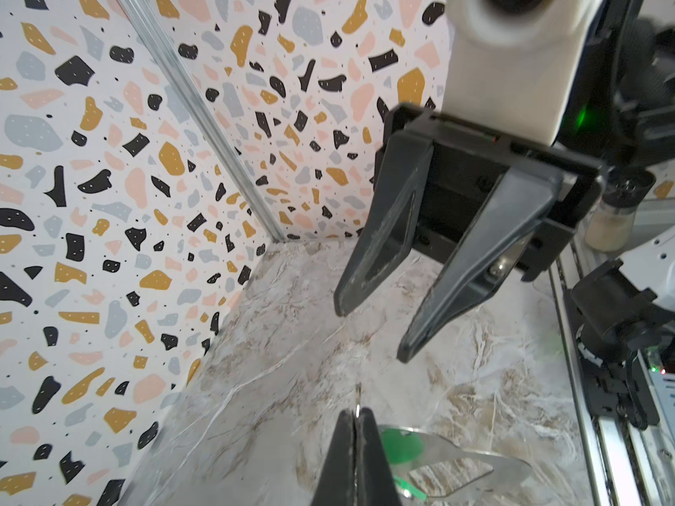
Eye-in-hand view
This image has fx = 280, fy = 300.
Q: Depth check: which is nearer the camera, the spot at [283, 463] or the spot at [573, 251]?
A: spot at [283, 463]
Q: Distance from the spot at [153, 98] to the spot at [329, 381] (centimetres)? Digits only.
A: 66.0
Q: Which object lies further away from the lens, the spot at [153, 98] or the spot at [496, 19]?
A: spot at [153, 98]
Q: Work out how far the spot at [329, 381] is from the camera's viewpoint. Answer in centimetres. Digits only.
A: 52.7
